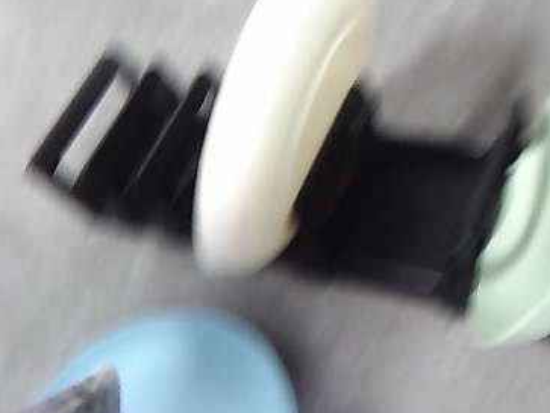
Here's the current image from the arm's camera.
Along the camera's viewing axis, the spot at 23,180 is 25.0 inches out.
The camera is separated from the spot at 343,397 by 15.5 inches.
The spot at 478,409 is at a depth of 14.0 inches.
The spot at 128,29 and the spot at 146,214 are 10.3 inches apart.
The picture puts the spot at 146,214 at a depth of 20.4 inches.
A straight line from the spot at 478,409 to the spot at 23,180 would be 17.7 inches long.
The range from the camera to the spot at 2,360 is 20.6 inches.
